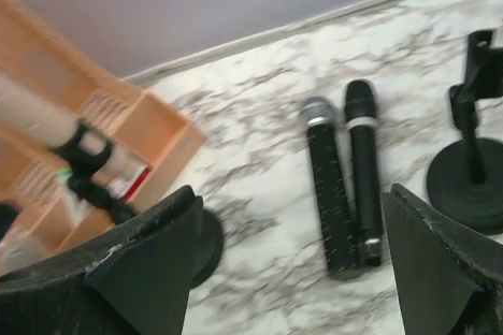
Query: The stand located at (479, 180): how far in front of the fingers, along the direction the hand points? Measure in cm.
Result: Only counting the approach direction, the stand located at (479, 180) is forward of the fingertip plane by 16.6 cm.
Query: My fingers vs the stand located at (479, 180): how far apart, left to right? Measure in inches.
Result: The off-center distance of the stand located at (479, 180) from the gripper centerline is 7.3 in right.
